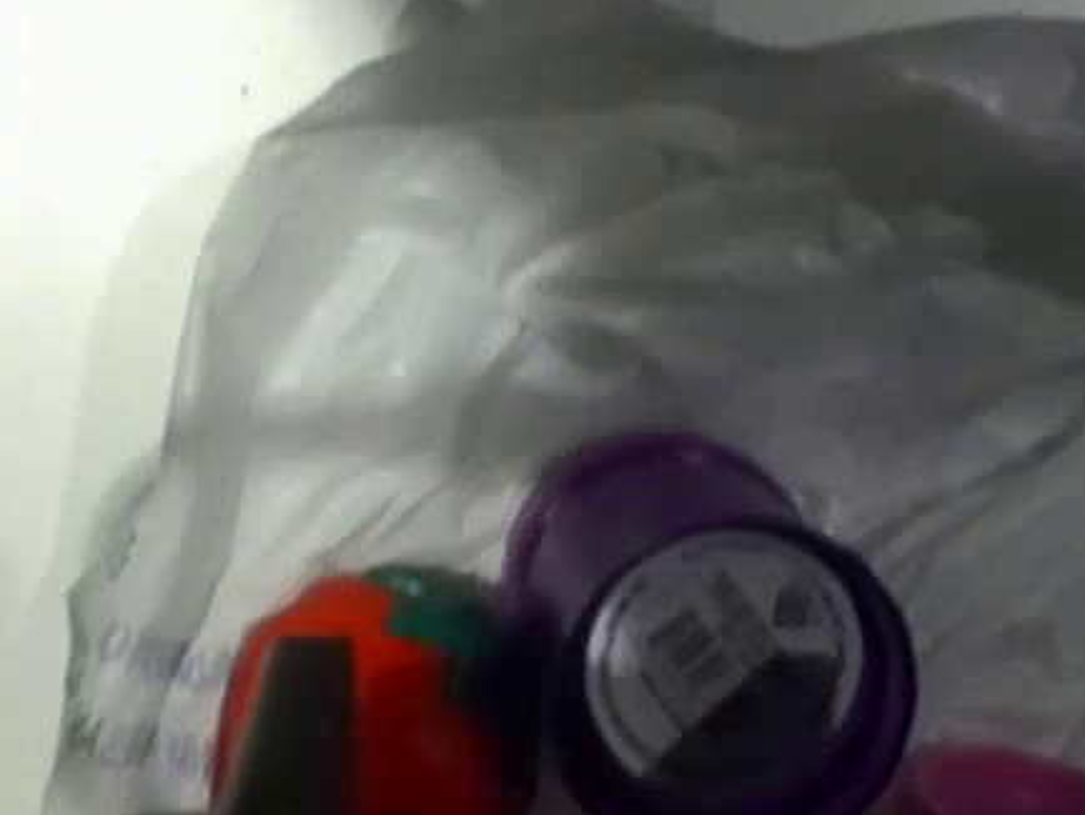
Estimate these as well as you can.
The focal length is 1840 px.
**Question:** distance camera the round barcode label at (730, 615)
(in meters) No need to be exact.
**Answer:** 0.23 m

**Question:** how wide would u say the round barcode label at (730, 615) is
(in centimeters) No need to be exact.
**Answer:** 3 cm

